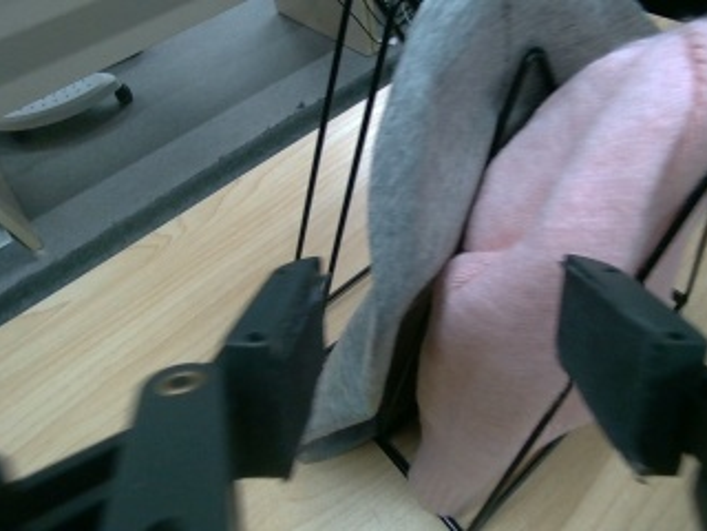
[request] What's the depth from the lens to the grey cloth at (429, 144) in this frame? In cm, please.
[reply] About 12.1cm.
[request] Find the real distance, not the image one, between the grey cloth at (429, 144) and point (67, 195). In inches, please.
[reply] Around 60.4in.
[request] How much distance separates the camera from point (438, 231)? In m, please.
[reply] The camera is 0.131m from point (438, 231).
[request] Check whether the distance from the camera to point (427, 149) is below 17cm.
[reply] yes
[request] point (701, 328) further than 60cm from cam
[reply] no
